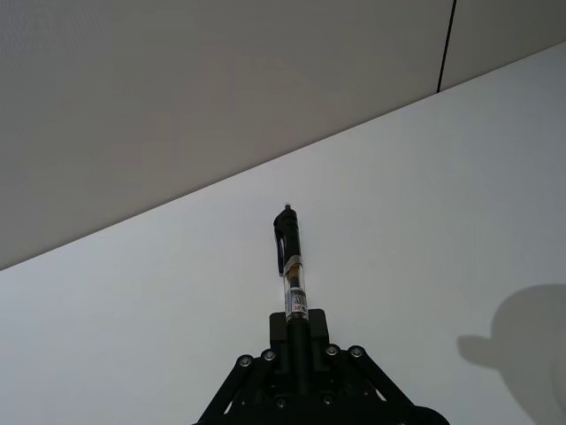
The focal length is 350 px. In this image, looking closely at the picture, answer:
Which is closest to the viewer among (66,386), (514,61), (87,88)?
(66,386)

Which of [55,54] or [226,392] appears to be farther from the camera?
[55,54]

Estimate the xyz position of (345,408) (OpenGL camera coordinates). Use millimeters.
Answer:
(20, -67, -116)

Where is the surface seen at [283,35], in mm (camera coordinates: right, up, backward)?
(-1, 129, -262)

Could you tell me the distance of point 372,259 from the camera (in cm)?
22.9

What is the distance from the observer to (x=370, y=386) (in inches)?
5.36

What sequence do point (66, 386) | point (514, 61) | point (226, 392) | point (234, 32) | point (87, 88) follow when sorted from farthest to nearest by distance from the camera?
point (514, 61), point (234, 32), point (87, 88), point (66, 386), point (226, 392)

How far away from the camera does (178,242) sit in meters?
0.239

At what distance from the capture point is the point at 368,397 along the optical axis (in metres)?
0.121

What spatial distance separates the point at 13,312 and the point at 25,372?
0.041m

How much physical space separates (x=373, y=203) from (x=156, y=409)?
0.629ft

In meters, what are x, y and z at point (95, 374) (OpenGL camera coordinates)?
(-0.099, -0.088, -0.182)

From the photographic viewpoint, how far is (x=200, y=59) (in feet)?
0.781

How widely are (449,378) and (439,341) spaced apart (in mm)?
19

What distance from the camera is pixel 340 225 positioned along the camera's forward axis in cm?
25.1

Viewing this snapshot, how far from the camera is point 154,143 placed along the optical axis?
0.251 meters

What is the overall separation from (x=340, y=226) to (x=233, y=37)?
0.499ft

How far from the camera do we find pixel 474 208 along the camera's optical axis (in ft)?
0.856

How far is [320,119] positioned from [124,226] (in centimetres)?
19.2

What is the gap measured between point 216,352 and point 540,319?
18.4 cm

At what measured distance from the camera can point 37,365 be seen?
18.4cm

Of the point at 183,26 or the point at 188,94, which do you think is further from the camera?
the point at 188,94

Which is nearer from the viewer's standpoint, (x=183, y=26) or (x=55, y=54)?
(x=55, y=54)
